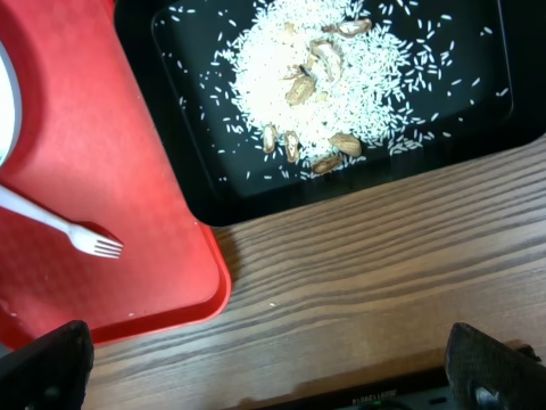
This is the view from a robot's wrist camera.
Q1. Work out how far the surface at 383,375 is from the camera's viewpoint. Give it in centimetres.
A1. 37.4 centimetres.

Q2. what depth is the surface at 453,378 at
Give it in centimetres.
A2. 9.2 centimetres.

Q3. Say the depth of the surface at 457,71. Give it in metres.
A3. 0.272 metres.

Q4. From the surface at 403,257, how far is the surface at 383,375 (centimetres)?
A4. 13.3 centimetres.

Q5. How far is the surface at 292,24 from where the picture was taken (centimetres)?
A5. 27.5 centimetres.

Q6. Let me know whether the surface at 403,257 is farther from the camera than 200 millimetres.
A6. Yes.

